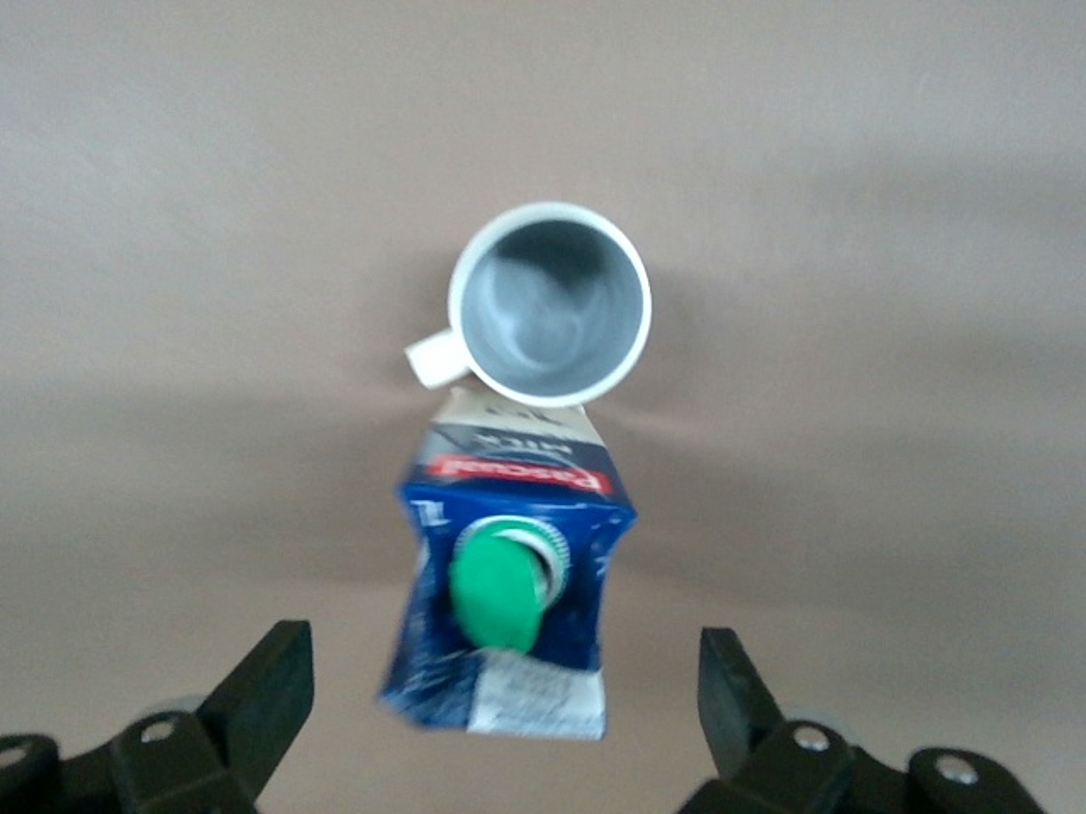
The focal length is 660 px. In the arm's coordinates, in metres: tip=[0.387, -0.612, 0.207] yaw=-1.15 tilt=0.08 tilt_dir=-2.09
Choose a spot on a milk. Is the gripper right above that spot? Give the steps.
Milk: at (509, 594)
Where the gripper would land: (507, 629)
Offset right in the picture ≈ 0.001 m
Offset up in the picture ≈ 0.009 m
Picture right, in the arm's axes = (cos(yaw), sin(yaw)) = (cos(-1.15), sin(-1.15)) = (0.408, -0.913)
Picture up, in the arm's axes = (-sin(yaw), cos(yaw)) = (0.913, 0.408)
Move = offset right * picture right + offset up * picture up = 0.001 * (0.408, -0.913) + 0.009 * (0.913, 0.408) = (0.009, 0.003) m
New position = tip + move = (0.387, -0.612) + (0.009, 0.003) = (0.396, -0.609) m
Distance to move = sqrt(0.009^2 + 0.003^2) = 0.009 m
Lined up (within 0.02 m)? 0.009 < 0.02, so yes
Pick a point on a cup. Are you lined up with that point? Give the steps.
Cup: at (548, 306)
Where the gripper would land: (507, 629)
Offset right in the picture ≈ 0.023 m
Offset up in the picture ≈ 0.090 m
Picture right, in the arm's axes = (cos(yaw), sin(yaw)) = (cos(-1.15), sin(-1.15)) = (0.408, -0.913)
Picture up, in the arm's axes = (-sin(yaw), cos(yaw)) = (0.913, 0.408)
Move = offset right * picture right + offset up * picture up = 0.023 * (0.408, -0.913) + 0.090 * (0.913, 0.408) = (0.092, 0.016) m
New position = tip + move = (0.387, -0.612) + (0.092, 0.016) = (0.479, -0.596) m
Distance to move = sqrt(0.092^2 + 0.016^2) = 0.093 m
Lined up (within 0.02 m)? 0.093 >= 0.02, so no
